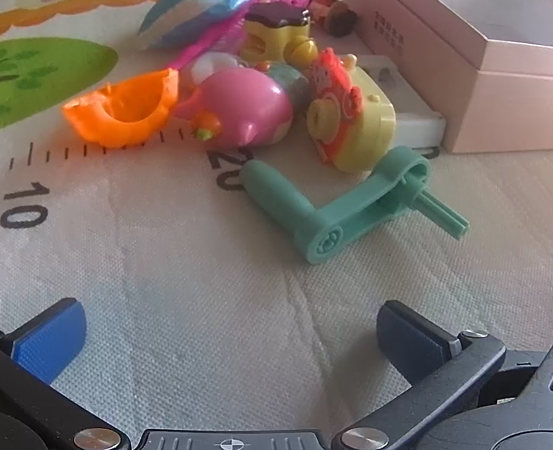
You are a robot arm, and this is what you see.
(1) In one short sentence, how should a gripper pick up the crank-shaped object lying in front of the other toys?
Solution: Grip it firmly across its middle arm and avoid pulling on the thin protruding shaft.
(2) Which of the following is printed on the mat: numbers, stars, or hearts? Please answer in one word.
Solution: Numbers
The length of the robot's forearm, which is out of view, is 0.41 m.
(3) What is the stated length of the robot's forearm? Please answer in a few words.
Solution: It is 0.41 m.
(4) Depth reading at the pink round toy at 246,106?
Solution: 201 millimetres
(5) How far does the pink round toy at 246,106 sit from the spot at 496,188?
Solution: 136 millimetres
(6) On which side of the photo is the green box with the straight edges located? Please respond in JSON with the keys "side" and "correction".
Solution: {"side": "right", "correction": "The box is pink, not green."}
